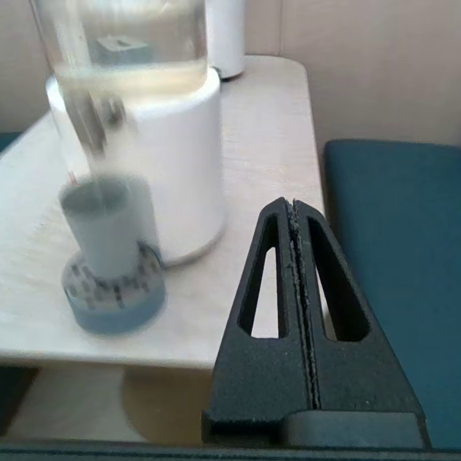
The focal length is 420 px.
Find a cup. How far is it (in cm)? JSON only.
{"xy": [97, 199], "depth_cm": 47.0}
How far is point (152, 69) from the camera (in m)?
0.441
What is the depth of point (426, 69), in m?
1.359
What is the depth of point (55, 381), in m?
1.265
